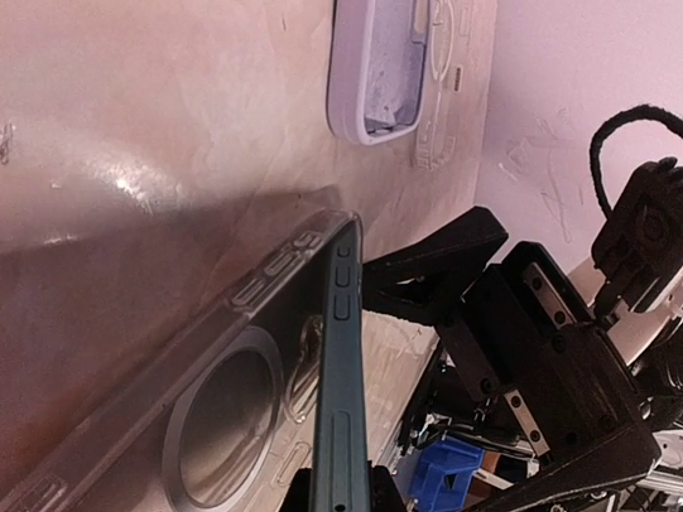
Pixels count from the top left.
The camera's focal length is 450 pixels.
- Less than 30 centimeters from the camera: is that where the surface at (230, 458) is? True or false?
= true
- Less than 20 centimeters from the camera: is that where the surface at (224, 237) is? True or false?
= true
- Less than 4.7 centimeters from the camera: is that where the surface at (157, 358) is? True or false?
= false
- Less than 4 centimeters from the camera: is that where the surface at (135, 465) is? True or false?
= false
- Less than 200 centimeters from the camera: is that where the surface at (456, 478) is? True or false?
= true
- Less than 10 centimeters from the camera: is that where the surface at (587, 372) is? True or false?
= false
